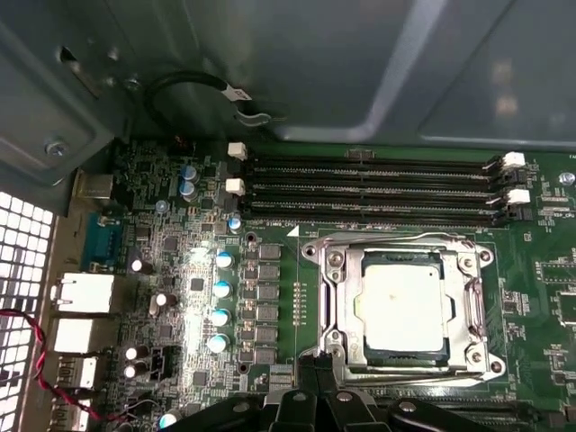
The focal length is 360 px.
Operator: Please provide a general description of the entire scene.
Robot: The photo looks down into a grey metal computer case containing a green circuit board. A processor sits in a metal-framed socket, with long black slots above it and capacitors and metal connectors to the left. A dark gripper reaches in from the bottom edge, and a red and black wire runs along the lower left.
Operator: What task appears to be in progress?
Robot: A gripper appears to be working at the processor socket inside a computer, possibly to install or remove the processor.
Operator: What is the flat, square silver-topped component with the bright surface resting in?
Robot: It is resting in a metal-framed socket on the green circuit board.
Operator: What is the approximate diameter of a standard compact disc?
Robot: A standard compact disc is approximately 12 centimetres in diameter.
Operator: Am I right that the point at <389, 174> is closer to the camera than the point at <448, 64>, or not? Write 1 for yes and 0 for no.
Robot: 0
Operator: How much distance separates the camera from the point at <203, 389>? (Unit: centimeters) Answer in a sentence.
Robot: The distance from the camera to the point at <203, 389> comes out to 17.5 centimetres.
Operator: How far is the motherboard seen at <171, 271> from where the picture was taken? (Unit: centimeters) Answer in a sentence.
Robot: The estimated depth of the motherboard seen at <171, 271> from the camera is 18.8 centimetres.
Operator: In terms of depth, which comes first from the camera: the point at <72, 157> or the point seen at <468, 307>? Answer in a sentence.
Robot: The nearer to the camera, of the point at <72, 157> and the point seen at <468, 307>, is the point at <72, 157>.
